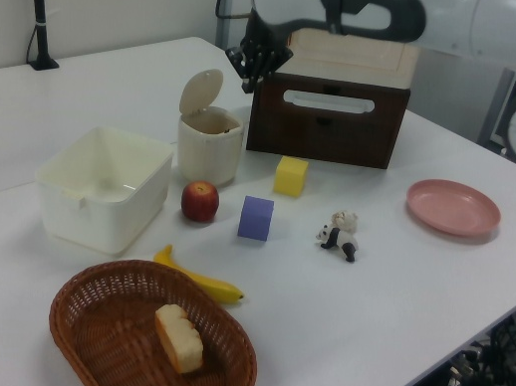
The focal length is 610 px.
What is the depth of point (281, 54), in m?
1.083
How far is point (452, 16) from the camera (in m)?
0.682
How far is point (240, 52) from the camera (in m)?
1.044
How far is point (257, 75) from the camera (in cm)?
109.8
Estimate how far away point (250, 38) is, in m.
1.019
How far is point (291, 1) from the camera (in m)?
0.794
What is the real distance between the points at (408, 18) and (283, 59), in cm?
40.2
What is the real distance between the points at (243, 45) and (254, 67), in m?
0.048
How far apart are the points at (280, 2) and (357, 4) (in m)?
0.112
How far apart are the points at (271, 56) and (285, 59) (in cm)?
4.2
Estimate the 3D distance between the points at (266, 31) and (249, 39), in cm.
4.0
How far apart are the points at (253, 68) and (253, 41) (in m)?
0.056
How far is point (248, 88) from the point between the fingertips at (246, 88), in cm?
1.7
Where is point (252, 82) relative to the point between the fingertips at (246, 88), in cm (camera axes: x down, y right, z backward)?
-0.8, 1.0, 1.9
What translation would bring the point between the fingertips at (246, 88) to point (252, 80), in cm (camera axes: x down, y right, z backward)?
-0.9, 0.9, 3.1
